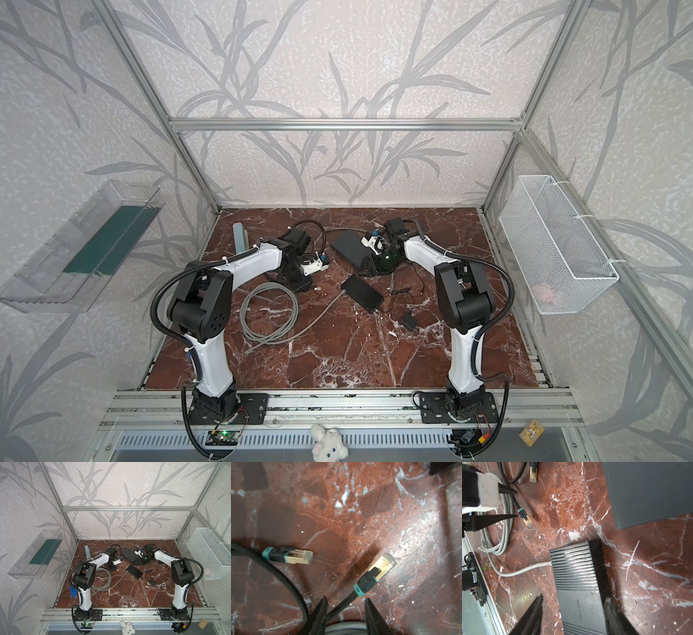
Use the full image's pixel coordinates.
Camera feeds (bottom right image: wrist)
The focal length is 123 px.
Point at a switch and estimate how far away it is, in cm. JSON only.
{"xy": [577, 586], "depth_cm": 14.2}
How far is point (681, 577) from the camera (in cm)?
10.6
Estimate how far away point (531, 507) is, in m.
0.236
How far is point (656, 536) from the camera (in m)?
0.115
